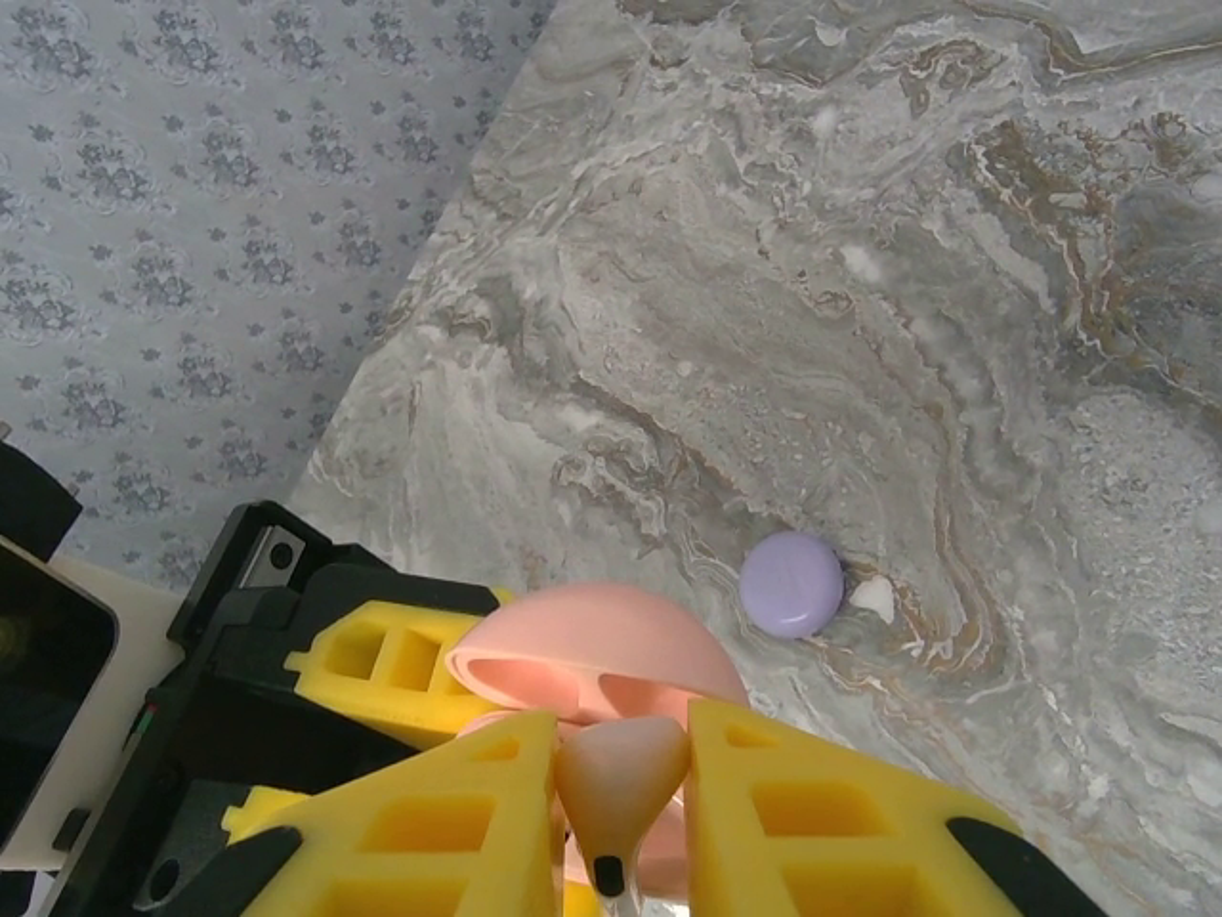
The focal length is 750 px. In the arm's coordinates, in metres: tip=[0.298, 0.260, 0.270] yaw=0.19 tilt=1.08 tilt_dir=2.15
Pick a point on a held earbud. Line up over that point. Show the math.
Held earbud: at (621, 767)
Where the gripper would land: (622, 741)
Offset right in the image ~ 0.006 m
Offset up in the image ~ -0.004 m
Image right, in the arm's axes = (cos(yaw), sin(yaw)) = (cos(0.19), sin(0.19)) = (0.982, 0.189)
Image up, in the arm's axes = (-sin(yaw), cos(yaw)) = (-0.189, 0.982)
Move = offset right * image right + offset up * image up = 0.006 * (0.982, 0.189) + (-0.004) * (-0.189, 0.982) = (0.007, -0.003) m
Goal = tip + move = (0.298, 0.260) + (0.007, -0.003) = (0.305, 0.257) m
Distance to move = sqrt(0.007**2 + (-0.003)**2) = 0.008 m
Lined up before moving (within 0.02 m)? 0.008 < 0.02, so yes
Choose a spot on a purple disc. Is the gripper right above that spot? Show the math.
Purple disc: at (793, 583)
Where the gripper would land: (622, 741)
Offset right in the image ~ -0.068 m (as if seen from straight overhead; perspective puts the point's pixel right of the landing spot)
Offset up in the image ~ 0.098 m
Image right, in the arm's axes = (cos(yaw), sin(yaw)) = (cos(0.19), sin(0.19)) = (0.982, 0.189)
Image up, in the arm's axes = (-sin(yaw), cos(yaw)) = (-0.189, 0.982)
Move = offset right * image right + offset up * image up = -0.068 * (0.982, 0.189) + 0.098 * (-0.189, 0.982) = (-0.085, 0.083) m
Goal = tip + move = (0.298, 0.260) + (-0.085, 0.083) = (0.213, 0.343) m
Distance to move = sqrt((-0.085)**2 + 0.083**2) = 0.119 m
Lined up (within 0.02 m)? 0.119 >= 0.02, so no
